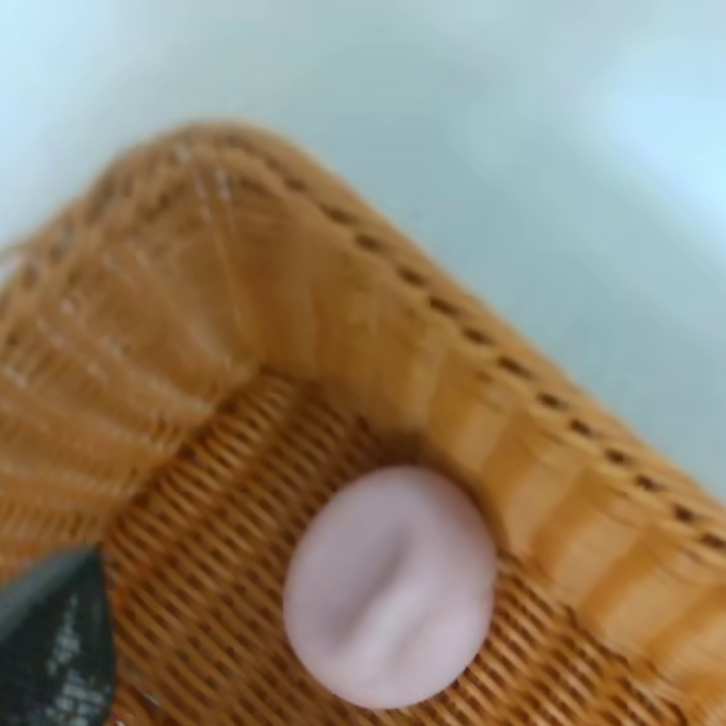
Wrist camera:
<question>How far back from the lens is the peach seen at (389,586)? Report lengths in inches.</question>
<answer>Roughly 10.8 inches from the viewpoint.</answer>
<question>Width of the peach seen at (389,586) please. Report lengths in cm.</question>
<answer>I'd estimate 7.1 centimeters.</answer>
